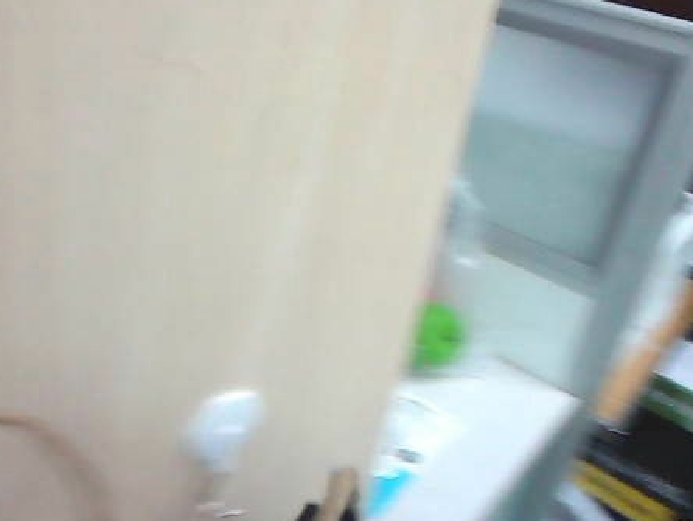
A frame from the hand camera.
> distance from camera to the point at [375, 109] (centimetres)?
About 27.6 cm from the camera.
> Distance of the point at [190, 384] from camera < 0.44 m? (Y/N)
Y
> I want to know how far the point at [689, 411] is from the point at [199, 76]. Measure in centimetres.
Roughly 139.8 cm in a straight line.
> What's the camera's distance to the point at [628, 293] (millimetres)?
792 mm.
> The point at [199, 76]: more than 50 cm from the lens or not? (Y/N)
N
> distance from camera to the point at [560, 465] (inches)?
The camera is 34.3 in from the point at [560, 465].
